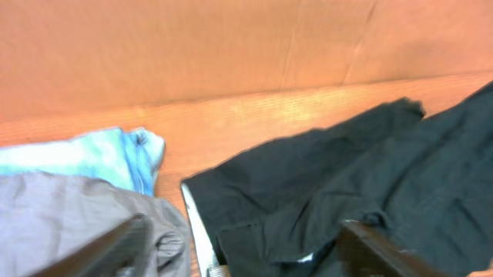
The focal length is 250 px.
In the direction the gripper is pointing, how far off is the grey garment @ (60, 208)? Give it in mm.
The grey garment @ (60, 208) is 128 mm ahead.
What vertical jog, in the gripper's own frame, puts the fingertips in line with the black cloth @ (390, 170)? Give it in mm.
The up/down offset of the black cloth @ (390, 170) from the tool axis, in the gripper's own frame, is 101 mm down.
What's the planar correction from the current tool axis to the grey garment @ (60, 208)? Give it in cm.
Go 19.4 cm to the left and 10.6 cm down.
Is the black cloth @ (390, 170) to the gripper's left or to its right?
I'm going with right.
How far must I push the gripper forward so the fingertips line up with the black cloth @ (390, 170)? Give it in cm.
Around 19.4 cm forward.
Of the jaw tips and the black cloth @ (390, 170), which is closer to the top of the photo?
The black cloth @ (390, 170) is nearer the top of the photo than the jaw tips.
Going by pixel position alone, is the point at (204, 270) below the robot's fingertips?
Yes.
